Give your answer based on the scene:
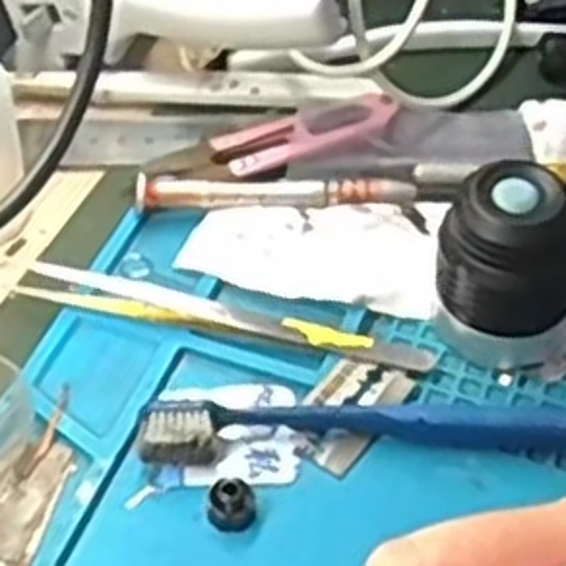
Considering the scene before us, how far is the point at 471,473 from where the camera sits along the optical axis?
36.3 centimetres

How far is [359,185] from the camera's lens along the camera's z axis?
0.426 meters

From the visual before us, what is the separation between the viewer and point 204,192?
0.420m

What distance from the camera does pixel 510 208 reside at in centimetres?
35.9

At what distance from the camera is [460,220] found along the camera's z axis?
0.362 m

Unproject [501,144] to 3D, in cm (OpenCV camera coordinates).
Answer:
(7.8, -5.0, 45.9)

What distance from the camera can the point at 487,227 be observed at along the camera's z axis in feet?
1.166

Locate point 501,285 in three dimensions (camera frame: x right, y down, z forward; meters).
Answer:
(0.061, 0.001, 0.362)

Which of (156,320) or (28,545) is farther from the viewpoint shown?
(156,320)

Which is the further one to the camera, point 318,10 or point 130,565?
point 318,10

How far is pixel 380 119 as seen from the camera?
1.500ft

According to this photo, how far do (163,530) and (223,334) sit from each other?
0.066m

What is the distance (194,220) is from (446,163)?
0.087 metres

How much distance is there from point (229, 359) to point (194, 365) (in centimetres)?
1.1

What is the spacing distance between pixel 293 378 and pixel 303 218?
67 millimetres

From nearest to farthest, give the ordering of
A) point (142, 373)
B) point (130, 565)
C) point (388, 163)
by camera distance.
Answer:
point (130, 565), point (142, 373), point (388, 163)

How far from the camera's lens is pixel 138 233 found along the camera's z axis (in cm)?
42.3

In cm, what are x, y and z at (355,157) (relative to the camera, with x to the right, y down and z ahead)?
(2.5, -4.4, 44.8)

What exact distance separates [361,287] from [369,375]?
0.031 m

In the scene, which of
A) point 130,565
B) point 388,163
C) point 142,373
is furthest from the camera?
point 388,163

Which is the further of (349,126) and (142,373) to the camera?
(349,126)

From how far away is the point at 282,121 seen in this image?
0.454 metres

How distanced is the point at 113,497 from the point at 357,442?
7.0 centimetres
